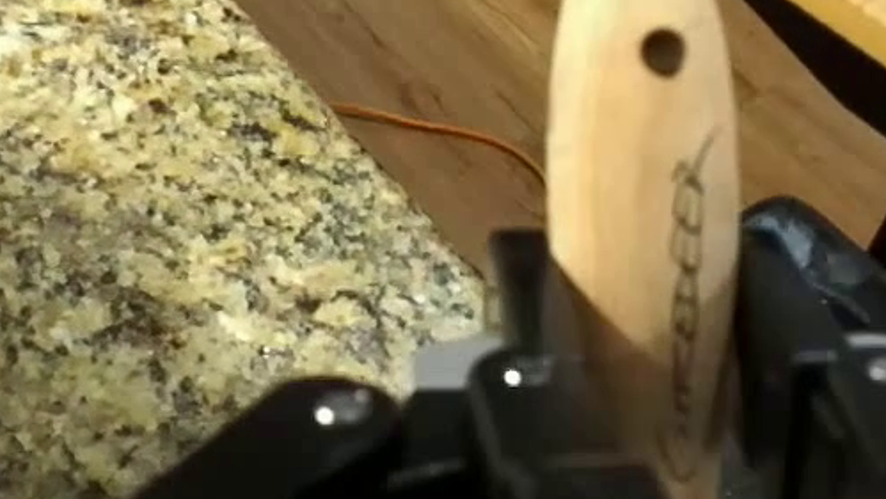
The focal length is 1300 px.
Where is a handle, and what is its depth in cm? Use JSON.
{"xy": [641, 146], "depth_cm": 14.7}
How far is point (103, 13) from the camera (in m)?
0.491
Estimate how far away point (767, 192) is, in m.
1.567
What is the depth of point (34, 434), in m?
0.385
